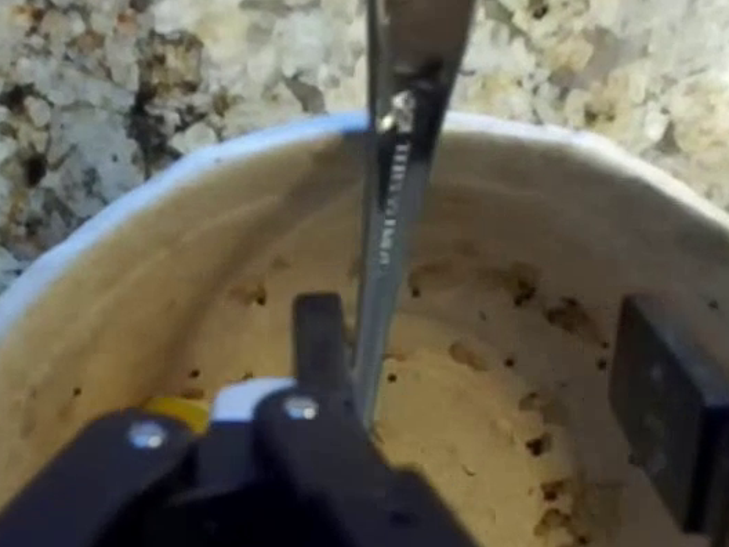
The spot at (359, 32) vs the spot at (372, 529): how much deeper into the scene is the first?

About 152 millimetres.

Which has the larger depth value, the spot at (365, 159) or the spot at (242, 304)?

The spot at (242, 304).

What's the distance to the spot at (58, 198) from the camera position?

About 242 millimetres.

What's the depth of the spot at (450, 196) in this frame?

About 213 millimetres.

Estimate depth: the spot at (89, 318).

About 196 millimetres.

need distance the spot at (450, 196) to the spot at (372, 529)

About 127 millimetres.

